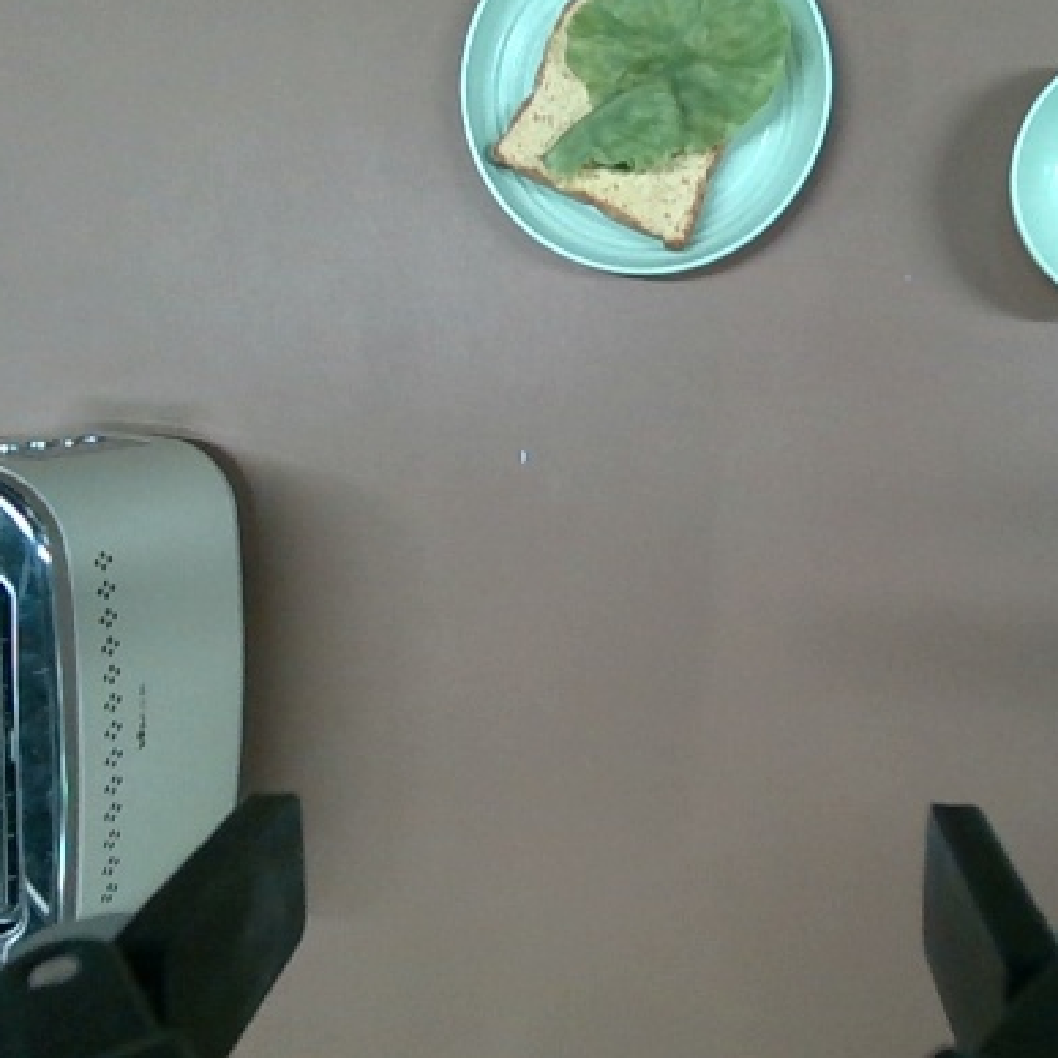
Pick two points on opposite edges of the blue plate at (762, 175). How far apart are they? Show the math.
Physical size ≈ 19.8 cm
Opposite edges: (462, 84), (830, 84)
Size in the image = 830 − 462 = 368 px
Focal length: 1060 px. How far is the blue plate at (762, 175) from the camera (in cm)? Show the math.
Depth = focal length × physical size / size in the image = 1060 × 19.8 / 368 = 57.0 cm
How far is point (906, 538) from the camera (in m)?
0.594
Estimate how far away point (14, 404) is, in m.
0.622
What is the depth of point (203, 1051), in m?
0.121
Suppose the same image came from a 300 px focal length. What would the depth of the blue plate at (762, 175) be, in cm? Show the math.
Depth = focal length × physical size / size in the image = 300 × 19.8 / 368 = 16.1 cm
